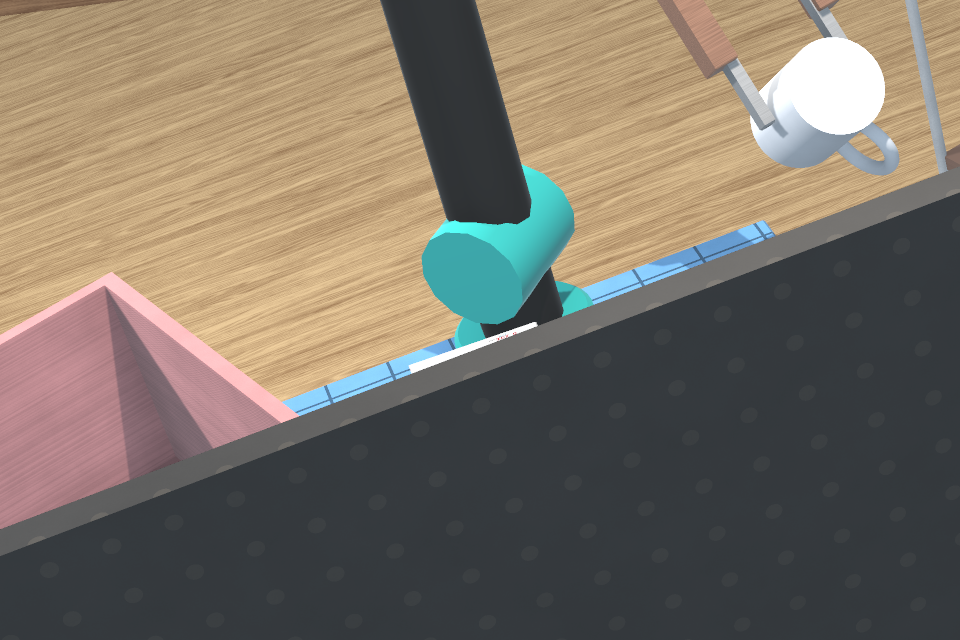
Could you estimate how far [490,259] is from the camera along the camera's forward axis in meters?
1.940

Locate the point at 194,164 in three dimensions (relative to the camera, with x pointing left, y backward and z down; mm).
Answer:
(456, -4173, -249)

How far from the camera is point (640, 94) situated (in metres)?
3.978

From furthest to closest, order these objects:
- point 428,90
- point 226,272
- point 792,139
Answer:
point 226,272 → point 428,90 → point 792,139

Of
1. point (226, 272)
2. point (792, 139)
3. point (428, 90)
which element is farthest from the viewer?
point (226, 272)

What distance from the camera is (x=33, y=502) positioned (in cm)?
200.5

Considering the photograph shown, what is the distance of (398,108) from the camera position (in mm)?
4146

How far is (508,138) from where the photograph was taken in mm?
1927

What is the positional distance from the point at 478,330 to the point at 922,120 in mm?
1807

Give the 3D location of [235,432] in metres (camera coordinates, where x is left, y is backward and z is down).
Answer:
(0.175, -1.871, 0.081)

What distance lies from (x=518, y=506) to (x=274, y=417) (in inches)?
23.06

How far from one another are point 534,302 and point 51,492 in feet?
1.311

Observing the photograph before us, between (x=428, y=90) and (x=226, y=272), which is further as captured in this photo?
(x=226, y=272)

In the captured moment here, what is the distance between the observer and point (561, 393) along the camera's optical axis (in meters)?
1.177

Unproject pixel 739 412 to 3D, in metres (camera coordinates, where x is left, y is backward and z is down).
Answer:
(-0.120, -1.207, 0.043)

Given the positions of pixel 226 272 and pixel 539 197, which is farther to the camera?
pixel 226 272

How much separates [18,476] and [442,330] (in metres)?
1.630

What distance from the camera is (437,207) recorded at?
3.862 meters

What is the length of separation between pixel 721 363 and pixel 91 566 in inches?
11.74

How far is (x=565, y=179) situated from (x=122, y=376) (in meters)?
1.882

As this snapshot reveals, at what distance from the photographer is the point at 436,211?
3.853 meters

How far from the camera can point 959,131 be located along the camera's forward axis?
3.655 m
